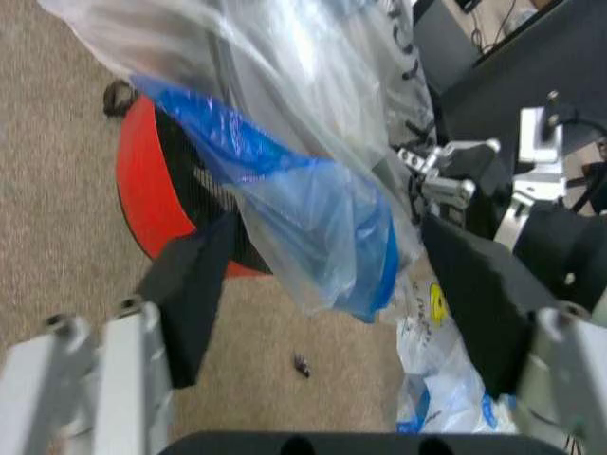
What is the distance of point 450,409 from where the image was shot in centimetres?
59.3

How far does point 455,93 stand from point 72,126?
2.552ft

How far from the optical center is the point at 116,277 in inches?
15.53

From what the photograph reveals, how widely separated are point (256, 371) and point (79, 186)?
12.41 inches

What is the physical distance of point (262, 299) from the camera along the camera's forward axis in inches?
20.60

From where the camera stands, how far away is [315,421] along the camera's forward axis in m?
0.521

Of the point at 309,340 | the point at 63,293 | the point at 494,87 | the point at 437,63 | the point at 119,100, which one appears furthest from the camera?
the point at 437,63

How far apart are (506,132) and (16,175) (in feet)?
2.756

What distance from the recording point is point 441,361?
628 mm

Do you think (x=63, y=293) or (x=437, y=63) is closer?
(x=63, y=293)

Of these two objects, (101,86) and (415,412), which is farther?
(415,412)

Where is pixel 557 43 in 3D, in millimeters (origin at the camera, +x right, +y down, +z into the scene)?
(499, -271, 598)

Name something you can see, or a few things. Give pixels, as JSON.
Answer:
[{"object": "round black wire-mesh trash bin", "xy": [204, 190]}]

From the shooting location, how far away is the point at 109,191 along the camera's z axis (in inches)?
16.51

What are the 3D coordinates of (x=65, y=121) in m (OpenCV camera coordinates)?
(-0.320, -0.108, 0.412)

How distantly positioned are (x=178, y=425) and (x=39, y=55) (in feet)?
1.365

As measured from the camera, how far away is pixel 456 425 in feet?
1.918

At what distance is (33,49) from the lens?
41.0cm
